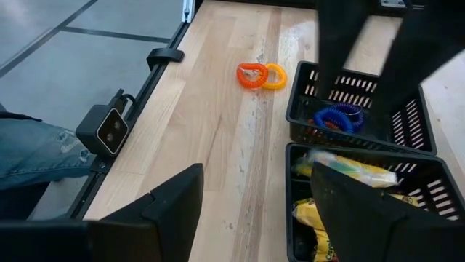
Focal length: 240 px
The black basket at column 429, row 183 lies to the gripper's right.
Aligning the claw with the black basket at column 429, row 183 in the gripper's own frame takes 18.7 centimeters to the right and 7.5 centimeters down.
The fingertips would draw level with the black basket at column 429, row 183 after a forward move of 10.7 centimeters.
